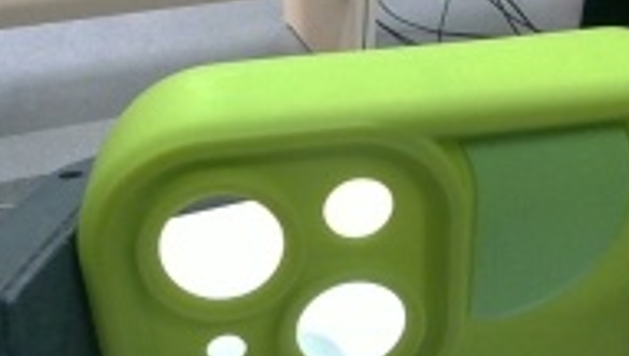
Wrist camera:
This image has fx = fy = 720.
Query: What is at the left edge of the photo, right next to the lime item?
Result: a dark grey object
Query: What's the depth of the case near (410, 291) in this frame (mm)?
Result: Roughly 77 millimetres from the viewpoint.
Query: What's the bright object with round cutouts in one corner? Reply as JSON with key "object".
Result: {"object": "phone case"}
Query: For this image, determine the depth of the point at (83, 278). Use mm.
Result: That's 81 millimetres.
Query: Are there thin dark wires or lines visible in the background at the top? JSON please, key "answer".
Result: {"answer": "yes"}
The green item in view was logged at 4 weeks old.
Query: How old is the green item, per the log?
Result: 4 weeks
